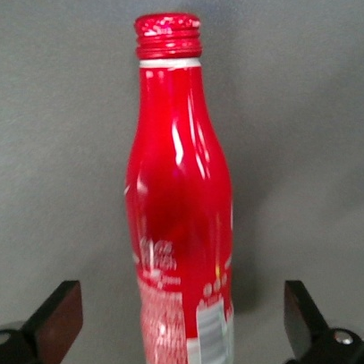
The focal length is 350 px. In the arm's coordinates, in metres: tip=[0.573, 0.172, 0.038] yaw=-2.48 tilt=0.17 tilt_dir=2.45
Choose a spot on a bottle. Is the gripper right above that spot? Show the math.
Bottle: pixel (179, 194)
Where the gripper would land: (179, 287)
Gap right in the image ≈ 0.002 m
Gap up in the image ≈ 0.045 m
Image right, in the arm's axes = (cos(yaw), sin(yaw)) = (cos(-2.48), sin(-2.48)) = (-0.789, -0.614)
Image up, in the arm's axes = (-sin(yaw), cos(yaw)) = (0.614, -0.789)
Move = gap right · image right + gap up · image up = 0.002 · (-0.789, -0.614) + 0.045 · (0.614, -0.789) = (0.026, -0.037) m
New position = tip + move = (0.573, 0.172) + (0.026, -0.037) = (0.599, 0.135) m
Distance to move = √(0.026² + (-0.037)²) = 0.045 m
Lined up (within 0.02 m)? 0.045 ≥ 0.02, so no
